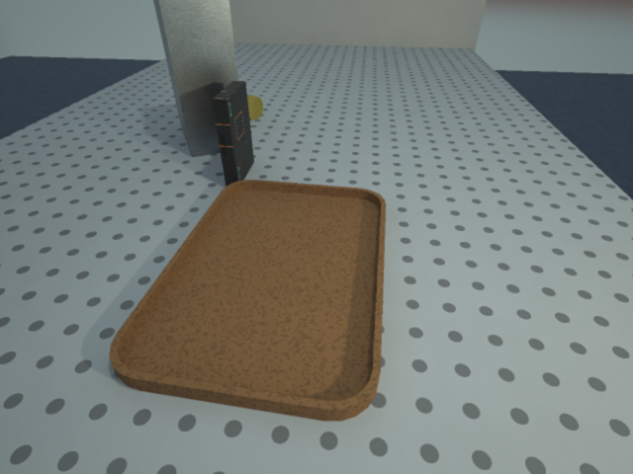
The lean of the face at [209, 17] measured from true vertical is 0°.
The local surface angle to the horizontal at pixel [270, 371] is 0°.
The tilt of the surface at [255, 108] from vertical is 0°.
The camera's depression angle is 37°.
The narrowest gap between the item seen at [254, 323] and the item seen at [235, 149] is 0.6 centimeters.
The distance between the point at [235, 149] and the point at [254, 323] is 25.4 centimeters.
